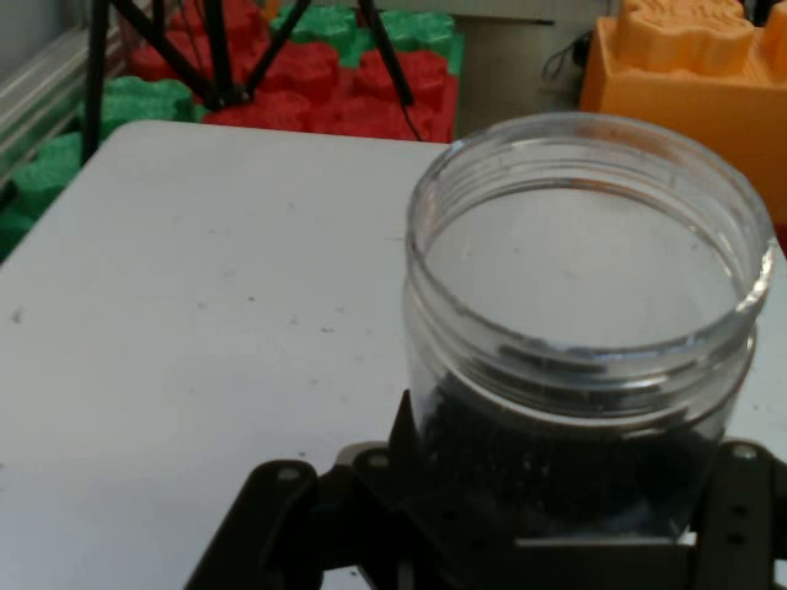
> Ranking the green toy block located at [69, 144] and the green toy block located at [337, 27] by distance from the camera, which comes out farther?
The green toy block located at [337, 27].
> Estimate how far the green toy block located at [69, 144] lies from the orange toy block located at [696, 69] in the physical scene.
Approx. 65.2 cm.
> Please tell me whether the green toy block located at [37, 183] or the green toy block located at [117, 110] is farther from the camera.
The green toy block located at [117, 110].
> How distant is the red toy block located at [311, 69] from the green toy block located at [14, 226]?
Approx. 41.5 cm.
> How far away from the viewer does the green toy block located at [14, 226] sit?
Approx. 76.6 cm.
